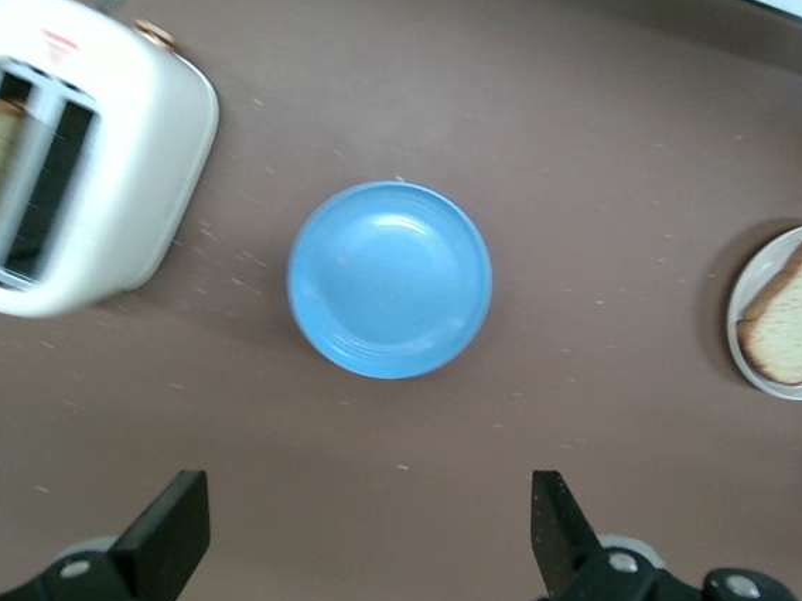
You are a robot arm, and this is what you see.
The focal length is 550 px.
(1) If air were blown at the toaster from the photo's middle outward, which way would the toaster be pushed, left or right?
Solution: left
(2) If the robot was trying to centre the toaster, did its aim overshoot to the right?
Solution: yes
